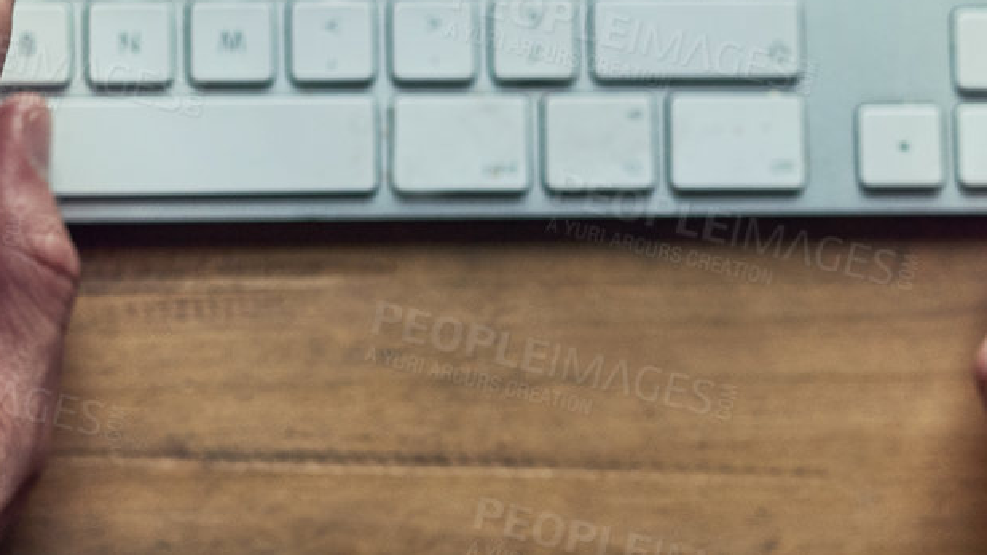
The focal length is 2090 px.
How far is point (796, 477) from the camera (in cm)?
41.9
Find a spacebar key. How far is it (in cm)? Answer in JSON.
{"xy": [212, 147], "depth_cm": 40.1}
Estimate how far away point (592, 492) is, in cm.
41.6
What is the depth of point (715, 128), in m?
0.41
